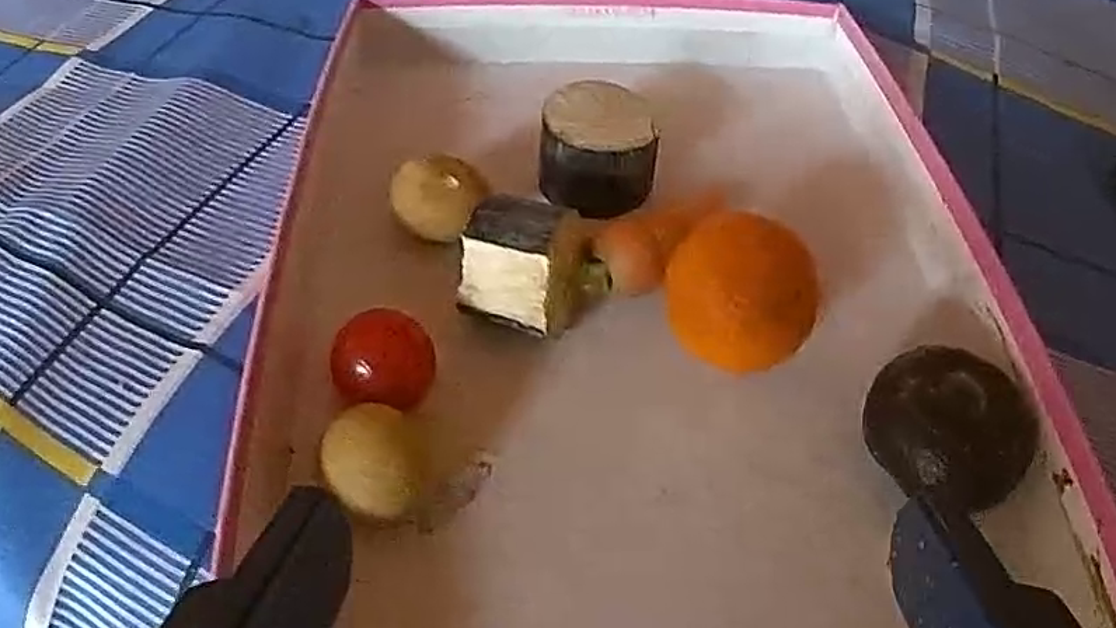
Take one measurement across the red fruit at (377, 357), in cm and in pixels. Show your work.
Actual span ≈ 2.6 cm
Endpoints: (330, 351), (437, 365)
Span in pixels = sqrt((437 - 330)^2 + (365 - 351)^2) = 108 px
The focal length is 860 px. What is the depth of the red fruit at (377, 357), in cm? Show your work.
Depth = focal length * actual span / span in pixels = 860 * 2.6 / 108 = 20.7 cm
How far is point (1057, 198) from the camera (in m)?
0.302
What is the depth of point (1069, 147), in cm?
32.9
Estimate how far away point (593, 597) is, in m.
0.175
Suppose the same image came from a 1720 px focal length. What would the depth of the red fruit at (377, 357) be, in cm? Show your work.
Depth = focal length * actual span / span in pixels = 1720 * 2.6 / 108 = 41.4 cm
